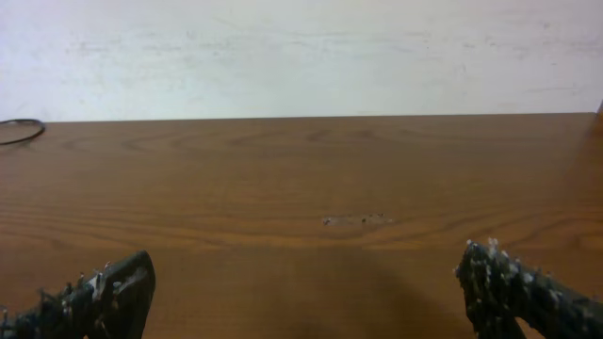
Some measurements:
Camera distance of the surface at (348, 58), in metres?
Estimated at 0.551 m.
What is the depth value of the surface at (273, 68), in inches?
Approximately 22.2 in.
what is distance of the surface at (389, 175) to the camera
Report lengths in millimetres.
Roughly 430 mm.
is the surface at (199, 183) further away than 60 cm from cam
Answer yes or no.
No.
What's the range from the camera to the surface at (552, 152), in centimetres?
It's about 46.7 cm away.
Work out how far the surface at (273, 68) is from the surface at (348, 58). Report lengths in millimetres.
roughly 137 mm
